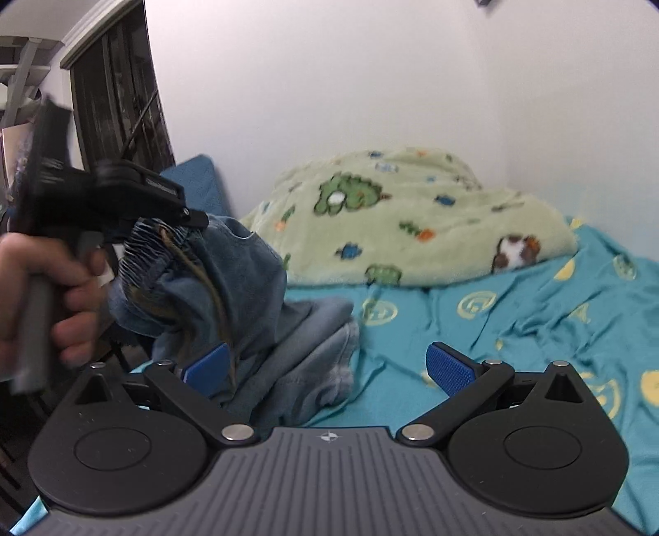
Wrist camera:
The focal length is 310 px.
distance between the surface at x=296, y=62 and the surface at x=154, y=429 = 53.2 inches
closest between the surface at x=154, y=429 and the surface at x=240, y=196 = The surface at x=154, y=429
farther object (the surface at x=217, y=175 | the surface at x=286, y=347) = The surface at x=217, y=175
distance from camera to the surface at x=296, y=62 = 41.9 inches
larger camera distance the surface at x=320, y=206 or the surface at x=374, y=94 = The surface at x=374, y=94
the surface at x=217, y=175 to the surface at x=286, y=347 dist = 45.9 inches
